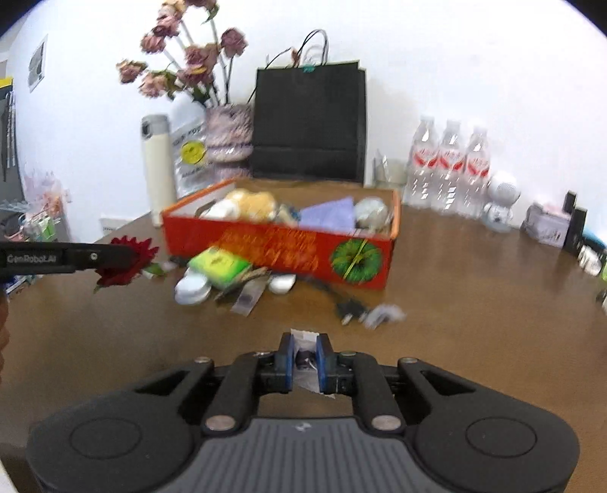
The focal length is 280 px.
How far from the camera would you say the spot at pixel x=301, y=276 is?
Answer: 13.5 inches.
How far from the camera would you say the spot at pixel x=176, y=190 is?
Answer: 20.4 inches.
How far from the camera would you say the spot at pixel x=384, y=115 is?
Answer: 22.4 inches.
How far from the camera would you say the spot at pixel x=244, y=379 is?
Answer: 3.0 inches.
